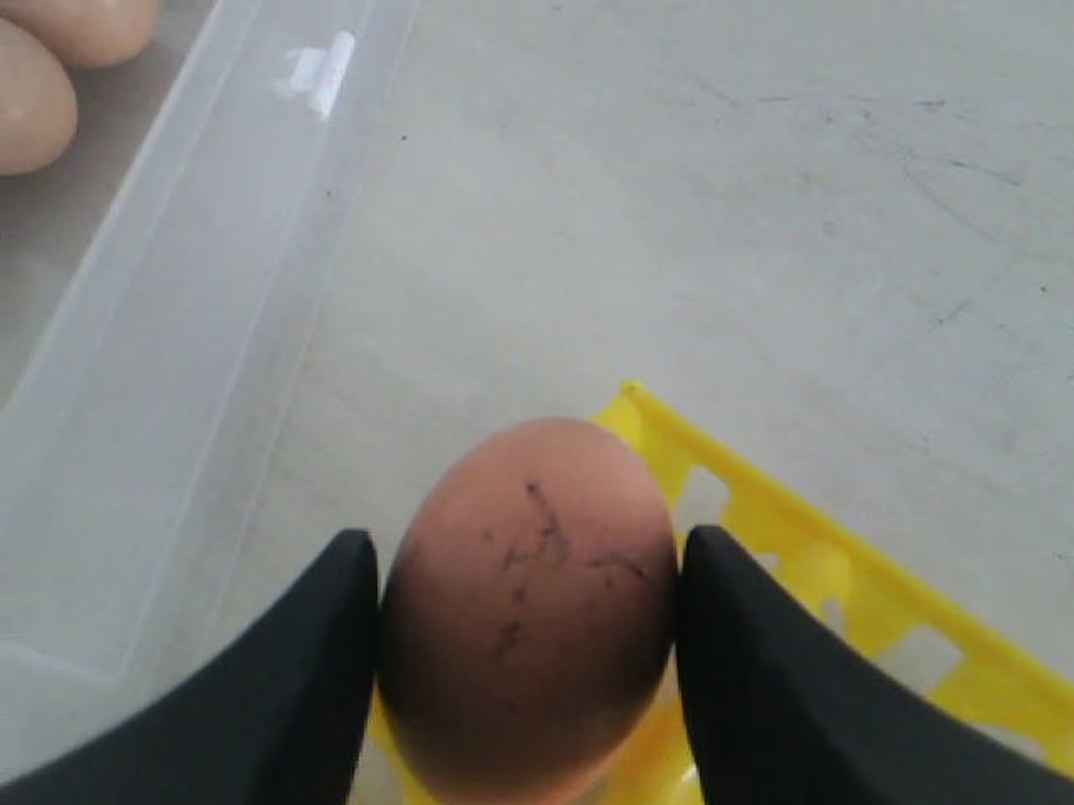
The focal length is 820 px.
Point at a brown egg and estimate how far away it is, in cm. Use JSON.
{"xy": [531, 591], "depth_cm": 10.1}
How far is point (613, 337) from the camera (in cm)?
21.1
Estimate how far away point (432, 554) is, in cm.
10.7
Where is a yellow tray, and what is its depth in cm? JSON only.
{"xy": [994, 688], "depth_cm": 14.9}
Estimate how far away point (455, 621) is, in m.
0.10
